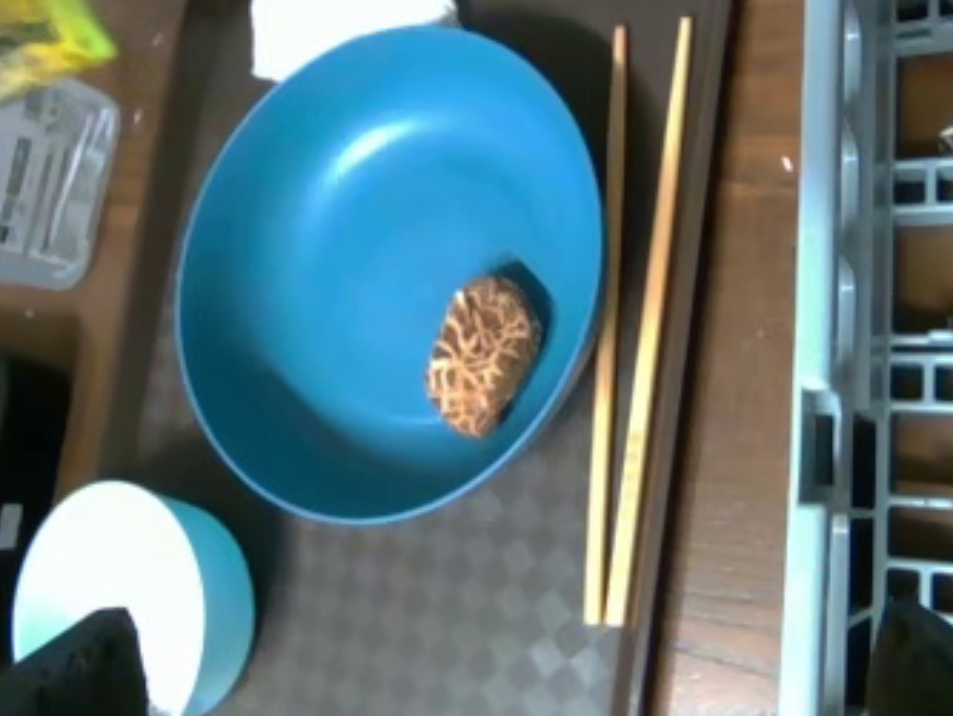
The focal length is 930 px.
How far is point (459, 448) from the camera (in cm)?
38.5
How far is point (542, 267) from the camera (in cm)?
38.6
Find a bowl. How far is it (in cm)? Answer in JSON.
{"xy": [399, 181], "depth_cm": 42.6}
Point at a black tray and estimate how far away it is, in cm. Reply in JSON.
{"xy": [430, 708], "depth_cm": 38.1}
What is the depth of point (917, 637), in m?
0.088
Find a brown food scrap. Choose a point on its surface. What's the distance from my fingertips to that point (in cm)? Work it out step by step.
Where the fingertips would meet: pixel (513, 686), depth ≈ 9.5 cm
Brown food scrap: pixel (487, 339), depth ≈ 36.7 cm
Forward = object depth − fingertip depth = 36.7 − 9.5 = 27.2 cm
Right of the fingertips ≈ -1.1 cm
Down from the fingertips ≈ -3.7 cm
Total distance = √(forward² + right² + down²) = √(27.2² + (-1.1)² + (-3.7)²) = 27.5 cm
